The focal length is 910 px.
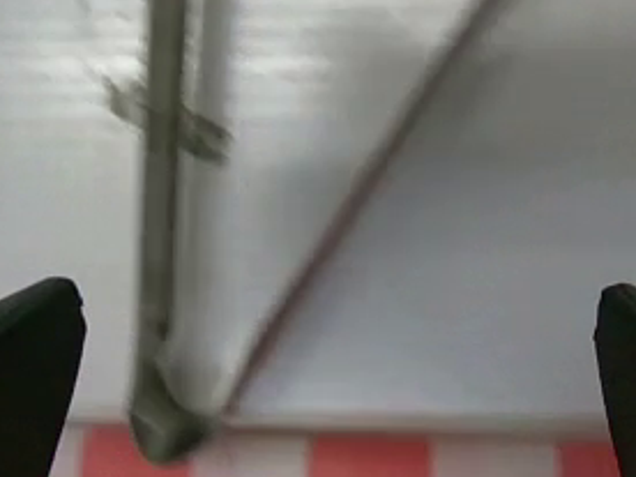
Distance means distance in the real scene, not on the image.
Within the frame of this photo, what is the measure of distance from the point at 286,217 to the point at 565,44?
73mm

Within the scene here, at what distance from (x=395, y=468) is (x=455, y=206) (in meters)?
0.062

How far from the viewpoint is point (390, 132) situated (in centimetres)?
19.8

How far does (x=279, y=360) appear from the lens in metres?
0.217

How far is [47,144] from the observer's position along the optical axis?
0.715ft

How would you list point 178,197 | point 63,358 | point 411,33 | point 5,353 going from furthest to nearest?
point 178,197 > point 411,33 > point 63,358 > point 5,353

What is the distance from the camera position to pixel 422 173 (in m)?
0.198

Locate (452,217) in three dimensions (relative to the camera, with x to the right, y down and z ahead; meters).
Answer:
(0.030, -0.005, 0.199)

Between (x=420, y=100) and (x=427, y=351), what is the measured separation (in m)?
0.058

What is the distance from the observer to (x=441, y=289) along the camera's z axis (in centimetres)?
20.4

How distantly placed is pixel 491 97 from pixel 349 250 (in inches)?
1.85

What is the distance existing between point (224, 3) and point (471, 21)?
0.055 meters

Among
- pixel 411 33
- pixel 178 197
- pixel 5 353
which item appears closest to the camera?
pixel 5 353

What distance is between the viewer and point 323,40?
0.644ft

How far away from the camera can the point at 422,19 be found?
0.190 m

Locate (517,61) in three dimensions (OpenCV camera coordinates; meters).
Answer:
(0.042, -0.038, 0.188)

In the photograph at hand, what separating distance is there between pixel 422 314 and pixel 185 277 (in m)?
0.057

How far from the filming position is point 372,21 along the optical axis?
19.3 centimetres

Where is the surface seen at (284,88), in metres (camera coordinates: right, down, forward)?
(-0.007, -0.034, 0.201)

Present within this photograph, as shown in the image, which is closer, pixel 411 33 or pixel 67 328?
pixel 67 328

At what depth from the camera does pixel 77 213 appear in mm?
221

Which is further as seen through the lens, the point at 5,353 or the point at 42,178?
the point at 42,178

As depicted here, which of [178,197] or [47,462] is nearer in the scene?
[47,462]
